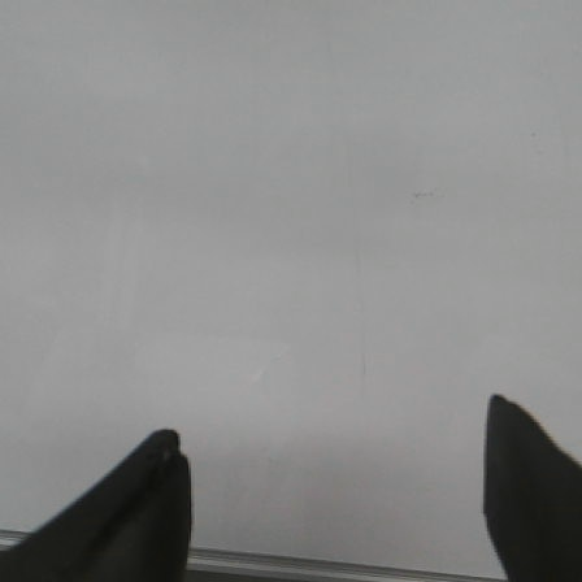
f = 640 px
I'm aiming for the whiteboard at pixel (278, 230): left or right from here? left
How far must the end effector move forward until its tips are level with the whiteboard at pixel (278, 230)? 19.7 cm
